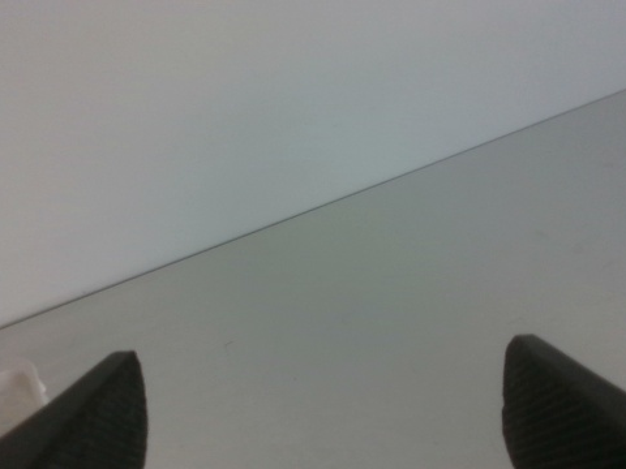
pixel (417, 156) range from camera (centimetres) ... 66.6
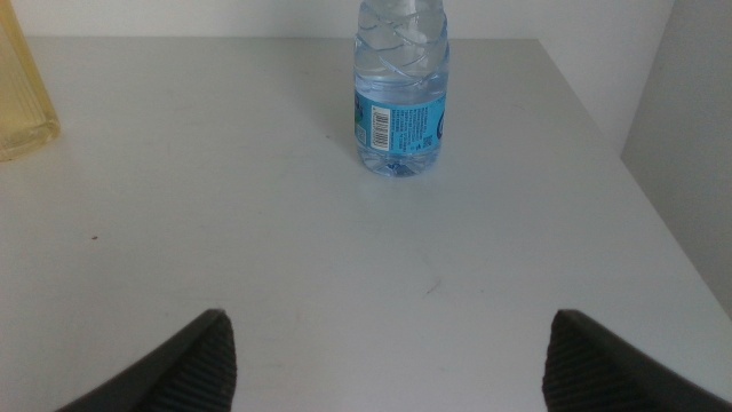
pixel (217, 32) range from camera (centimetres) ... 59.6
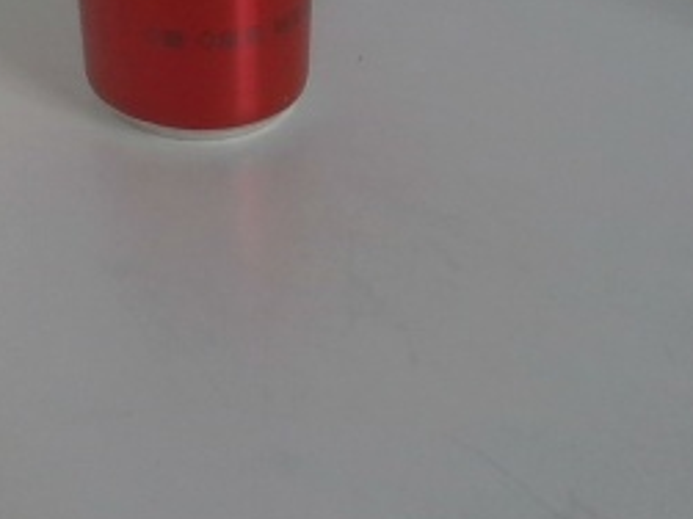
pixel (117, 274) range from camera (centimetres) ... 27.8
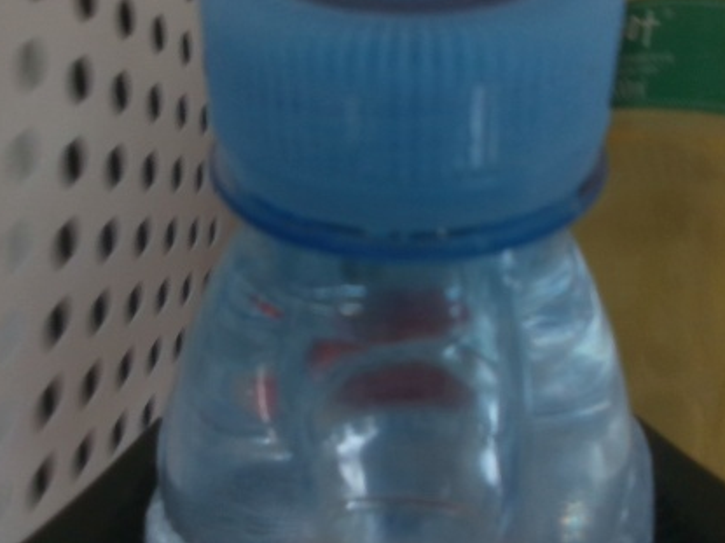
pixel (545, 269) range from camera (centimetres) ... 21.5
